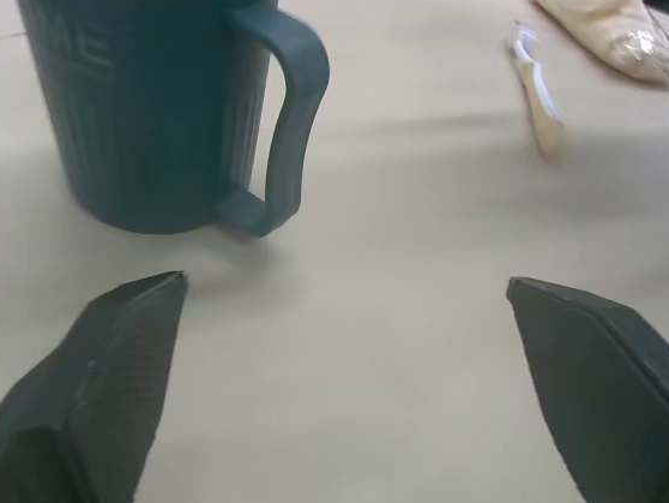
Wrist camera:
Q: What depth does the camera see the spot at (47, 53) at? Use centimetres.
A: 12.9
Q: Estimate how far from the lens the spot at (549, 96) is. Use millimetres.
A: 318
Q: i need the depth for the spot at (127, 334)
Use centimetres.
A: 6.8
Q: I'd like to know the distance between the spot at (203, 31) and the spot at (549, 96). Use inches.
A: 10.5
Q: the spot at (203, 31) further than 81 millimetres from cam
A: yes
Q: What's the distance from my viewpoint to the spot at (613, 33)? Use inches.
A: 13.9
